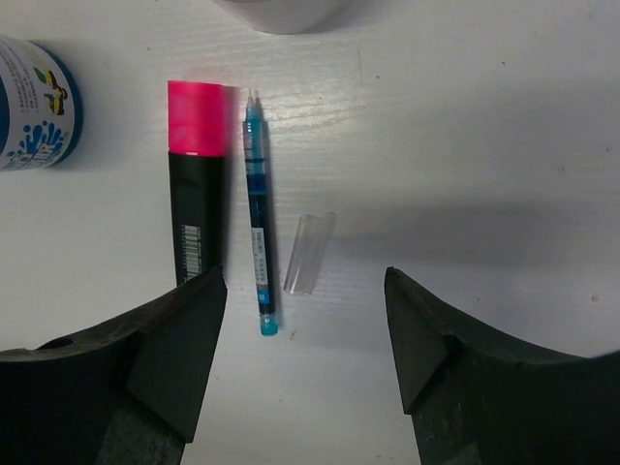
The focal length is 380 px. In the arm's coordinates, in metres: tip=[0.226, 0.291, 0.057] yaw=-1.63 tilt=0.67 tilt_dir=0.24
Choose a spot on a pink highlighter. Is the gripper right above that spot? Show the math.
Pink highlighter: at (197, 104)
Spot straight below the gripper: (326, 248)
Gap right in the picture ≈ -0.055 m
Gap up in the picture ≈ 0.068 m
Picture right, in the arm's axes = (cos(yaw), sin(yaw)) = (cos(-1.63), sin(-1.63)) = (-0.059, -0.998)
Picture up, in the arm's axes = (-sin(yaw), cos(yaw)) = (0.998, -0.059)
Move = gap right × picture right + gap up × picture up = -0.055 × (-0.059, -0.998) + 0.068 × (0.998, -0.059) = (0.071, 0.051) m
New position = tip + move = (0.226, 0.291) + (0.071, 0.051) = (0.297, 0.342) m
Length of the move = √(0.071² + 0.051²) = 0.087 m
Lined up (within 0.02 m)? 0.087 ≥ 0.02, so no
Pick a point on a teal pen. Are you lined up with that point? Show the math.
Teal pen: at (253, 125)
Spot straight below the gripper: (326, 248)
Gap right in the picture ≈ -0.034 m
Gap up in the picture ≈ 0.059 m
Picture right, in the arm's axes = (cos(yaw), sin(yaw)) = (cos(-1.63), sin(-1.63)) = (-0.059, -0.998)
Picture up, in the arm's axes = (-sin(yaw), cos(yaw)) = (0.998, -0.059)
Move = gap right × picture right + gap up × picture up = -0.034 × (-0.059, -0.998) + 0.059 × (0.998, -0.059) = (0.061, 0.030) m
New position = tip + move = (0.226, 0.291) + (0.061, 0.030) = (0.287, 0.321) m
Length of the move = √(0.061² + 0.030²) = 0.068 m
Lined up (within 0.02 m)? 0.068 ≥ 0.02, so no
